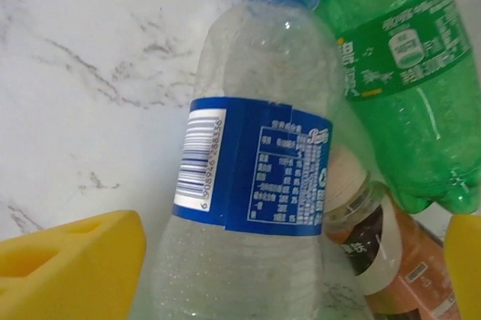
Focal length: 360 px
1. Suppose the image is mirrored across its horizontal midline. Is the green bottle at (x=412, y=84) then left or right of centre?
Right
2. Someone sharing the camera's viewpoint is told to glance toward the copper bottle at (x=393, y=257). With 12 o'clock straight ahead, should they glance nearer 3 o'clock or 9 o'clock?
3 o'clock
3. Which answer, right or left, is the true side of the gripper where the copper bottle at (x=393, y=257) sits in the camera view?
Right
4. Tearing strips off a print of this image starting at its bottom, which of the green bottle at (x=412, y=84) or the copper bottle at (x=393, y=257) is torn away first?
The copper bottle
